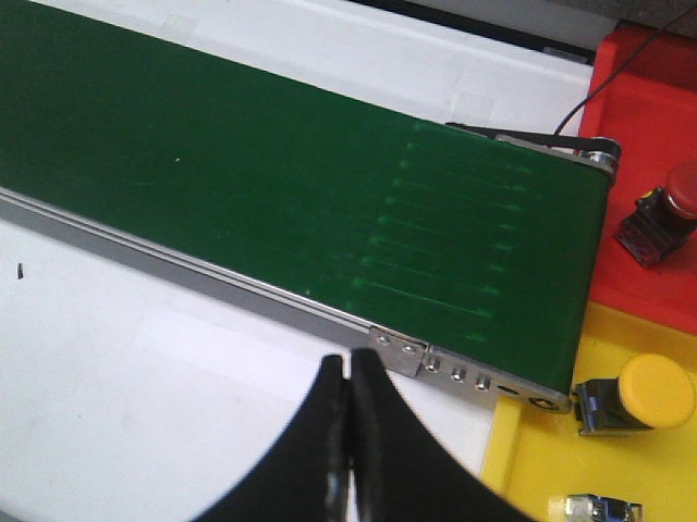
Along the gripper's pointing direction, the red tray at pixel (x=647, y=108) lies ahead of the fingertips by 0.357 m.
To be in line with the red round cap, the fingertips should slide 0.202 m to the right.
The planar move that aligns the end effector with the red tray at pixel (x=647, y=108) is 0.250 m to the right and 0.024 m up.
Right now, the yellow button is 0.221 m from the gripper tips.
The yellow tray at pixel (x=538, y=462) is located 0.260 m from the end effector's fingertips.
The depth at the red round cap is 0.326 m.
